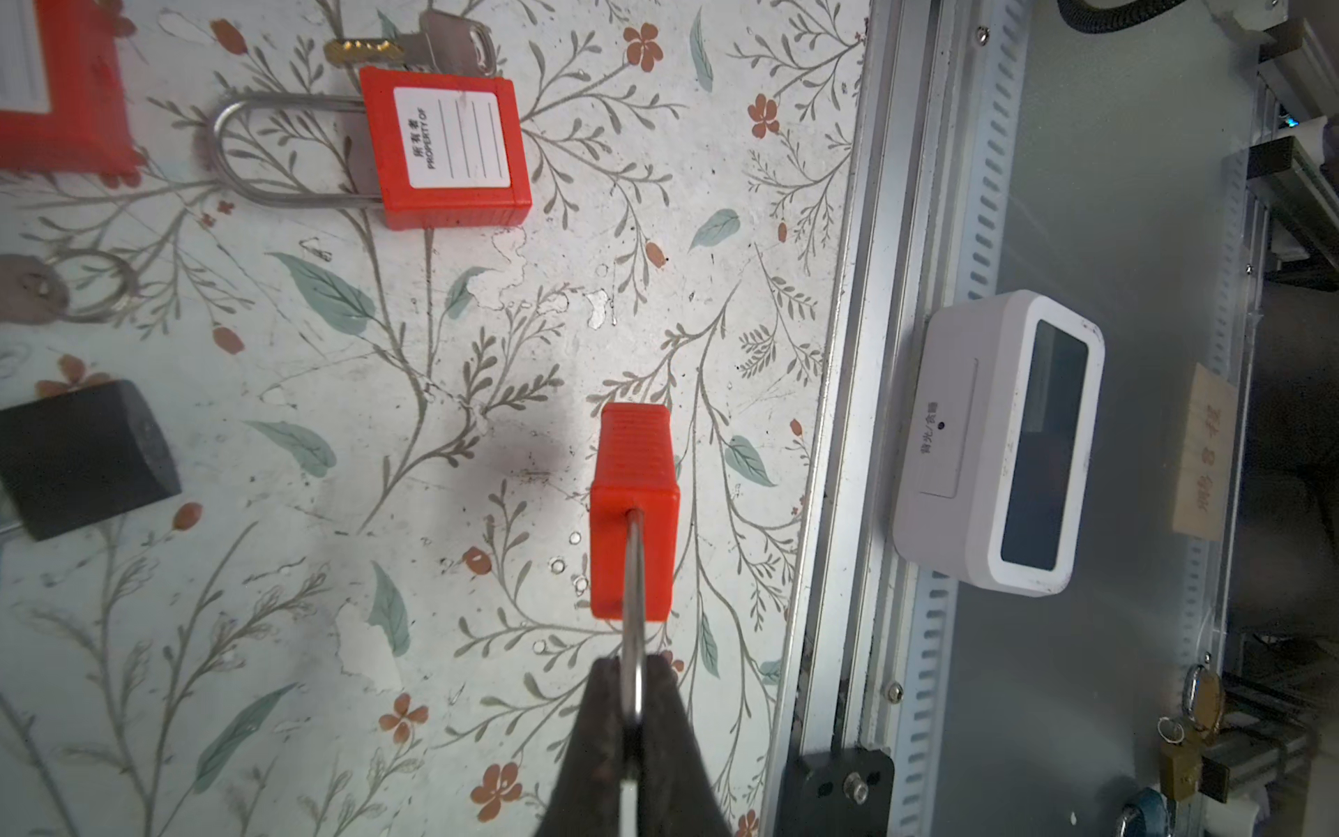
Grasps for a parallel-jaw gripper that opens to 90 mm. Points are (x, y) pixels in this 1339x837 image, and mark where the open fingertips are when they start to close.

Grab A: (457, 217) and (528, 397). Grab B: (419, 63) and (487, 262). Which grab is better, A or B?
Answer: B

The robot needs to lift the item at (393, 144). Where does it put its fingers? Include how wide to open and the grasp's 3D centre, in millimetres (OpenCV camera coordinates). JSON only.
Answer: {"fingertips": [[333, 163], [545, 168]], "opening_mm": 67, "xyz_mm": [-61, -78, 158]}

